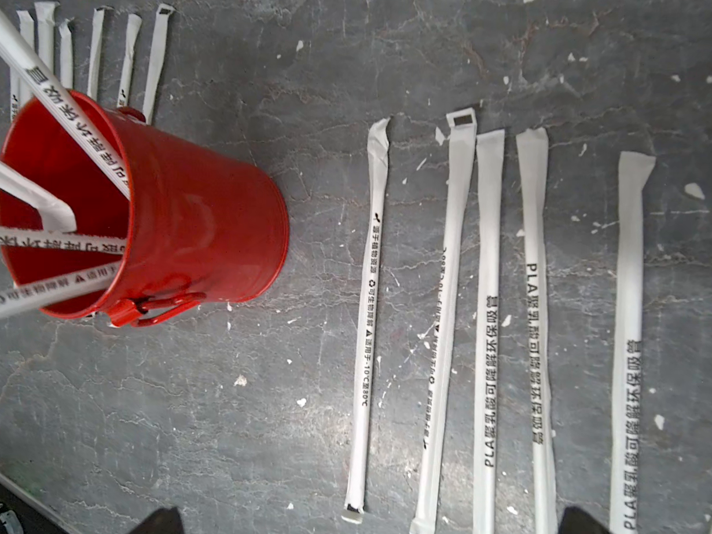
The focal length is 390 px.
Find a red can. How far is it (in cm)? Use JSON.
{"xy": [201, 220], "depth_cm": 19.2}
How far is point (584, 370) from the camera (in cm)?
20.4
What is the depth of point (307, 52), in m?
0.250
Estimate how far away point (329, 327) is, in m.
0.256
